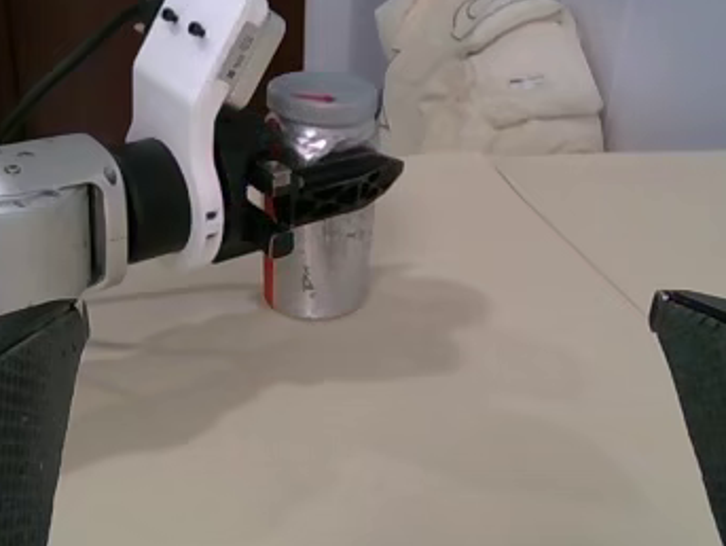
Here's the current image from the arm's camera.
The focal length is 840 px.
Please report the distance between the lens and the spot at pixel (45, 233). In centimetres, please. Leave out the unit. 27.9
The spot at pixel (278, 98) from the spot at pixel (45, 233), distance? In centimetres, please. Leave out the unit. 12.1
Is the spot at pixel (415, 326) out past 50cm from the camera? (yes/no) no
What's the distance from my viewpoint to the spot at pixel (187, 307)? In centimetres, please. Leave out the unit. 40.9
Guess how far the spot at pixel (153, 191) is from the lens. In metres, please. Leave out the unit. 0.305
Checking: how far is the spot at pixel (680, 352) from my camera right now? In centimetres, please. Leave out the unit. 10.1
